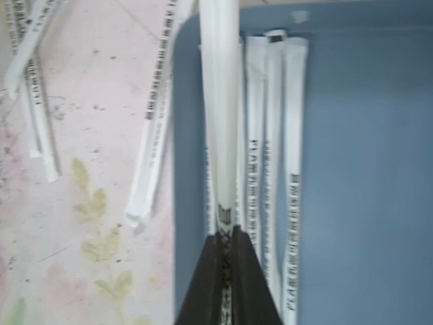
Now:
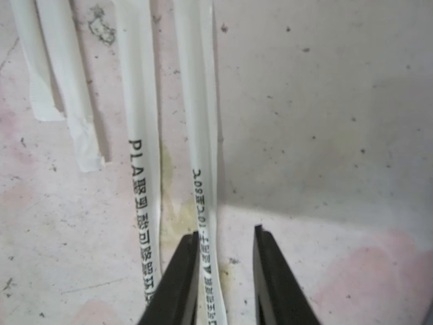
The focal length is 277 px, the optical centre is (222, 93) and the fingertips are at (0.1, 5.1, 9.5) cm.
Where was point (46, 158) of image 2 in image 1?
[34, 178]
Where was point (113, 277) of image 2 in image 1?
[64, 246]
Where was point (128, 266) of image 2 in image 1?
[70, 238]
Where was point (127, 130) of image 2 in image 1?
[68, 158]
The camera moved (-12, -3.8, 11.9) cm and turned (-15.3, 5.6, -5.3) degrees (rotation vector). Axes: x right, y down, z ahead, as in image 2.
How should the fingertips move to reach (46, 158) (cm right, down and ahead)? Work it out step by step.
Match in image 1: (34, 178)
Lens distortion: small, but non-square pixels can throw off triangulation
Estimated depth ≈ 12.0 cm
Right of the camera = (x - centre x) · depth / focal length = (46 - 222) · 12.0 / 277 = -7.6 cm
Down from the camera = (y - centre y) · depth / focal length = (158 - 93) · 12.0 / 277 = 2.8 cm
From the fingertips = (right, down, depth) - fingertips = (-7.6, 2.8, 12.0) - (0.1, 5.1, 9.5) = (-7.7, -2.3, 2.5) cm
Between the fingers? no
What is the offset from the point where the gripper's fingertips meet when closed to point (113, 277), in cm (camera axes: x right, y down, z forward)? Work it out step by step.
Match in image 1: (64, 246)
Lens distortion: small
Corrected for the turn = (64, 246) rotated by (15.3, -5.6, 5.3) degrees = (34, 151)
Shift in y = 151 - 277 = -126 px
Pixels from centre = 151 - 93 = 58 px
Depth = (focal length · move down - pixels from centre · move ahead) / shift = (277 · (-3.8) - 58 · 11.9) / (-126) = (-1052.6 - 690.2) / (-126) = -1742.8 / (-126) = 13.8 cm
Right of the camera ≈ -5.5 cm
Down from the camera ≈ 8.6 cm
From the fingertips = (right, down, depth) - fingertips = (-5.5, 8.6, 13.8) - (0.1, 5.1, 9.5) = (-5.6, 3.5, 4.3) cm
Between the fingers? no
